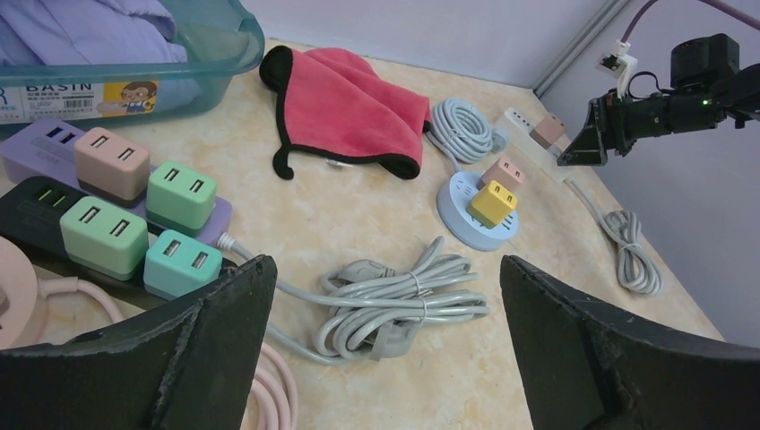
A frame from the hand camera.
Query: Would the white power strip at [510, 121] appear on the left or right if this photo were shown unmirrored?
Result: Right.
Query: With equal real widths, which would appear narrower in the image: the yellow plug or the white power strip?
Result: The white power strip.
Query: In OpenGL-style texture coordinates with v = 0 at the bottom of the image, which has the greater v, the white power strip or the yellow plug?
Result: The white power strip.
